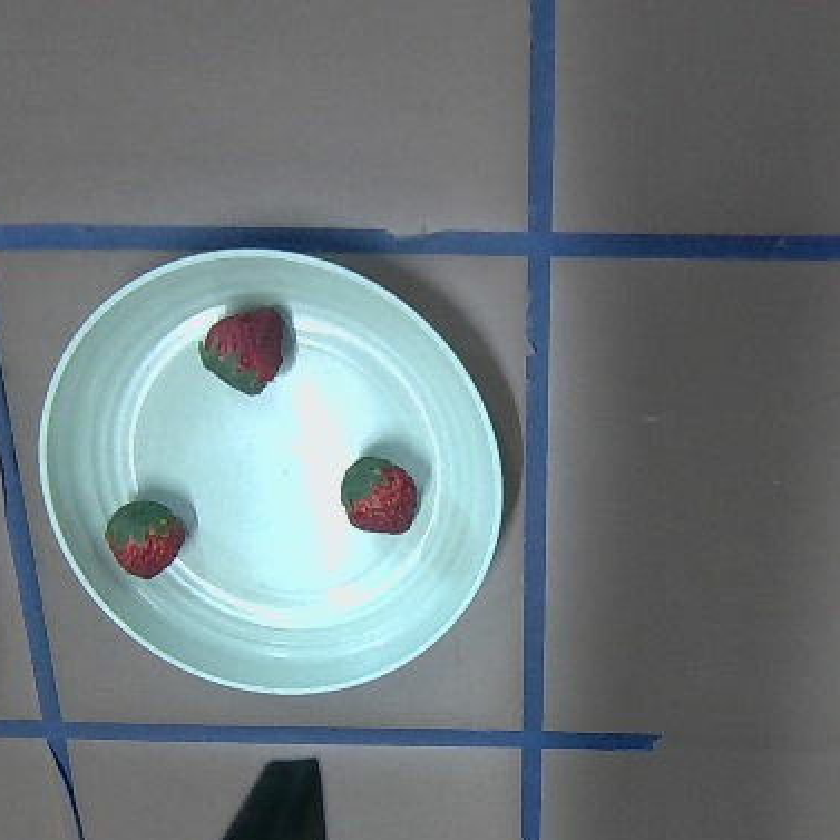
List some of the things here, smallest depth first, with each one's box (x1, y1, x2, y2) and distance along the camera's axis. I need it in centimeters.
red strawberry: [198, 307, 283, 394], 41.4 cm
red strawberry: [341, 457, 419, 535], 43.1 cm
red strawberry: [105, 499, 187, 579], 44.4 cm
light green plate: [40, 250, 504, 693], 47.7 cm

